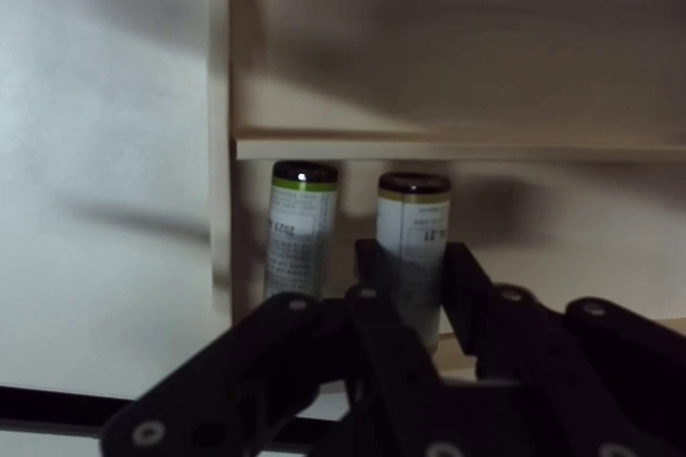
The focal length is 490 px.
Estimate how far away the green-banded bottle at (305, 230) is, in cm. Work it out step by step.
True size ~ 2.1 cm
Edges: (269, 228), (331, 233)
Apparent size = sqrt((331 - 269)**2 + (233 - 228)**2) = 62 px
Distance = focal length * true size / apparent size = 490 * 2.1 / 62 = 16.6 cm
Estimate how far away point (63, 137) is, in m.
0.164
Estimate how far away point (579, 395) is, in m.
0.083
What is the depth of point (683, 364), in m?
0.100
